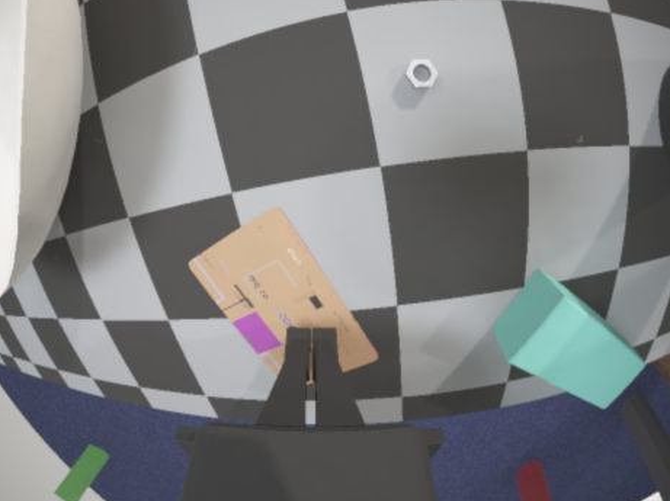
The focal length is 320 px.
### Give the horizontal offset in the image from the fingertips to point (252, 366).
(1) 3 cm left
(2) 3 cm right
(1)

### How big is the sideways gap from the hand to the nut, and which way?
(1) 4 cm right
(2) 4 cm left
(1)

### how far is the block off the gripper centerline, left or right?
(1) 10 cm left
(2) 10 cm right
(2)

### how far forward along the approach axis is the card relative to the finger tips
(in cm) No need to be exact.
1 cm

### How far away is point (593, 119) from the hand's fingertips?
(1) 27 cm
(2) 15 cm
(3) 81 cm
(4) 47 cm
(2)

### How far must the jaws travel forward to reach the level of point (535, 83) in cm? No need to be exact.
1 cm

